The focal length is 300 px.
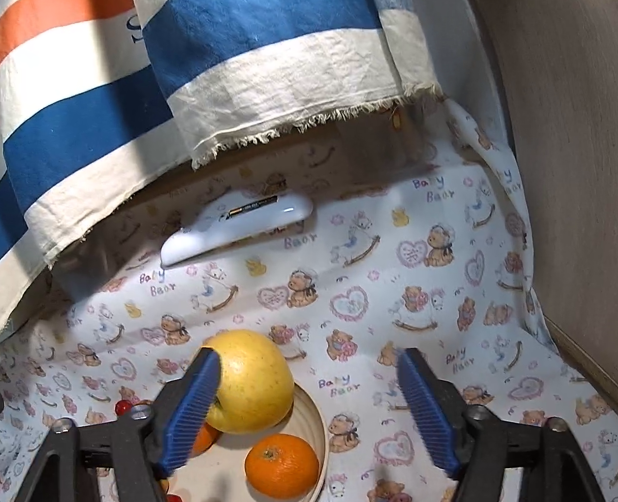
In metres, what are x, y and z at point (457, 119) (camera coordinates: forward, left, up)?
(0.244, -0.143, 0.131)

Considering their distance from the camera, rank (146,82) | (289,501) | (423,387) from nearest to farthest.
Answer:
(423,387)
(289,501)
(146,82)

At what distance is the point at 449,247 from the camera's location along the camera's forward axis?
9.85 inches

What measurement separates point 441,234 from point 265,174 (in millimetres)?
210

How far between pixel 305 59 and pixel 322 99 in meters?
0.027

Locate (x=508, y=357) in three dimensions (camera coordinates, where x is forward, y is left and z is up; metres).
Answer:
(0.237, -0.203, -0.103)

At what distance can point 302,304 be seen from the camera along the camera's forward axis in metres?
0.270

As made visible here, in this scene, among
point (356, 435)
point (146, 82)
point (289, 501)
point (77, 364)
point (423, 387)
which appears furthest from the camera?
point (77, 364)

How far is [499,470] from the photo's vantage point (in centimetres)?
4.3

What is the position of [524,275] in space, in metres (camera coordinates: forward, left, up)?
(0.243, -0.217, -0.020)

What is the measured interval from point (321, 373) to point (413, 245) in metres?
0.150

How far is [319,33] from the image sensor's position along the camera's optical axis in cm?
13.9

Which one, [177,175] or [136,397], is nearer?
[136,397]

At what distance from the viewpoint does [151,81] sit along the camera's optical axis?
0.219 meters

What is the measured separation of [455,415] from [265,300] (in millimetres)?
214

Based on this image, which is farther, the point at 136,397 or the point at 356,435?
the point at 136,397

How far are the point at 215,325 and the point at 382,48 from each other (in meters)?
0.267

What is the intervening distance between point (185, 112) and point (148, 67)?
0.124 metres

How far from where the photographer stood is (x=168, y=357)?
0.272m

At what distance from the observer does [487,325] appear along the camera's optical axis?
269 mm

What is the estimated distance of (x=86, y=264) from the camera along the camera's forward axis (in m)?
0.257

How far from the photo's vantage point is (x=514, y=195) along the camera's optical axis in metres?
0.222

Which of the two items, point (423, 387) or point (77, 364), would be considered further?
point (77, 364)
